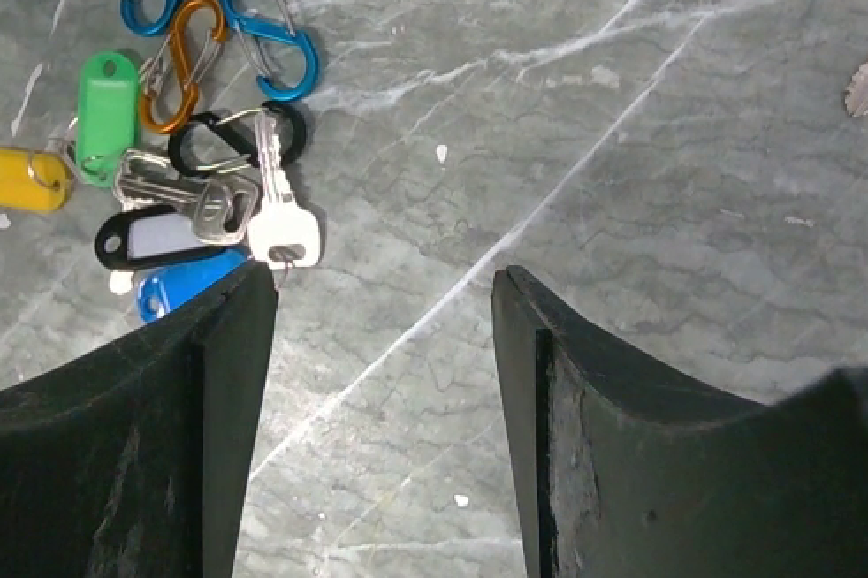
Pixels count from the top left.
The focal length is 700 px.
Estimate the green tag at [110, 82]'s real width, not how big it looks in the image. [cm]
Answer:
The physical width of the green tag at [110, 82] comes out to 2.2 cm.
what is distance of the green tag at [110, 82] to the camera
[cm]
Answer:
From the lens, the green tag at [110, 82] is about 25.0 cm away.
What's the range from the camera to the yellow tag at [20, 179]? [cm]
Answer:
In camera coordinates, the yellow tag at [20, 179] has a depth of 26.3 cm.
